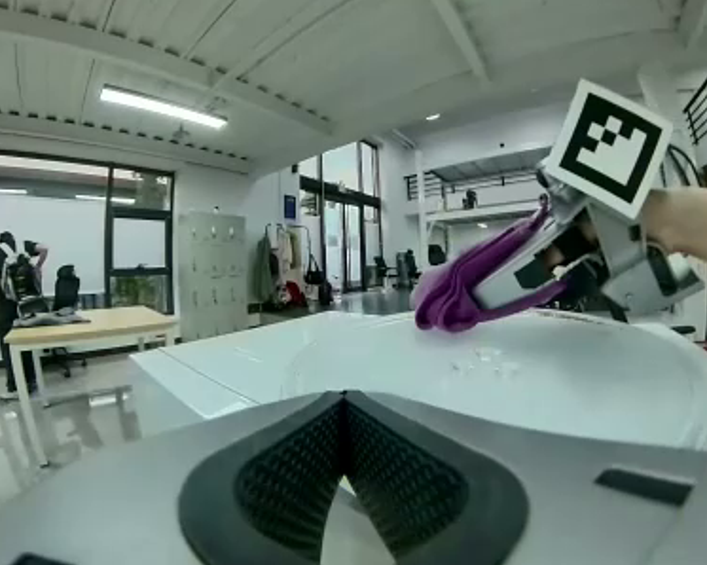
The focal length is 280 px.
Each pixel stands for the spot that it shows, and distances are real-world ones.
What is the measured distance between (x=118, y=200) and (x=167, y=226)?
2.702 feet

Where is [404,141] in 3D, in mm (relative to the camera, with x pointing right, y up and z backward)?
(1070, 2875, -5389)

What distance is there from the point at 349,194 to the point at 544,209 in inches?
213.16

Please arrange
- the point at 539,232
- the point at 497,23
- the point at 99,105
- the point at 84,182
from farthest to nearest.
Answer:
the point at 84,182 > the point at 99,105 > the point at 497,23 > the point at 539,232

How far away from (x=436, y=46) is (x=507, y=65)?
0.742m

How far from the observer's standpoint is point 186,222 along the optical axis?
3.409 metres

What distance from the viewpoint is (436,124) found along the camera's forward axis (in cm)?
500.3

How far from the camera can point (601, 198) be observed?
14.2 centimetres

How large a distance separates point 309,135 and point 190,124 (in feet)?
5.195

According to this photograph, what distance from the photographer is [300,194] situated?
5.280 metres

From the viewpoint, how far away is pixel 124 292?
337.4 cm

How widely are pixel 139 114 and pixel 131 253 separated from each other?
1.920 meters

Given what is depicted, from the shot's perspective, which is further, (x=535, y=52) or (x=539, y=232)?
(x=535, y=52)

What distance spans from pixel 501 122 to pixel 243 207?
5.177 metres

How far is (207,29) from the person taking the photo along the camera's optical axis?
1538mm

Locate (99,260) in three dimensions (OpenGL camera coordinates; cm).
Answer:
(-342.9, 22.9, -306.9)

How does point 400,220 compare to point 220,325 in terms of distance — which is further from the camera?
point 400,220

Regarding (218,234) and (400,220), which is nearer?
(218,234)

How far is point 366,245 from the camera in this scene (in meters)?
5.799

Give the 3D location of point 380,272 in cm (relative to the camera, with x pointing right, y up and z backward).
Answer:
(55.9, 21.7, -599.0)

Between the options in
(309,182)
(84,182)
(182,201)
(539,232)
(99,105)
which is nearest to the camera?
(539,232)

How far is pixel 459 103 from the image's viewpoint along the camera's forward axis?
8.123 ft

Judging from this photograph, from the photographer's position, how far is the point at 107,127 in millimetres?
2615
